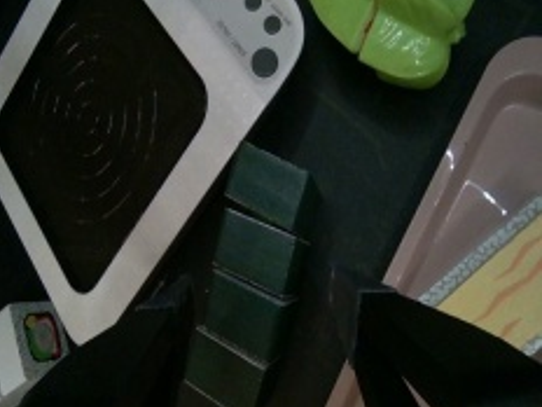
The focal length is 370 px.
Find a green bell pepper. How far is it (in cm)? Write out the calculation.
Location: (400, 5)
Edge pixels: (318, 17), (466, 17)
Apparent size = 466 − 318 = 148 px
True size ≈ 6.2 cm
Depth = focal length × true size ÷ apparent size = 370 × 6.2 ÷ 148 = 15.5 cm
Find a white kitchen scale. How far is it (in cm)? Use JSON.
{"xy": [146, 125], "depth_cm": 19.9}
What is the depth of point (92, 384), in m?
0.080
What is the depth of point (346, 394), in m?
0.182
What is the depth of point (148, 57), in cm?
20.0
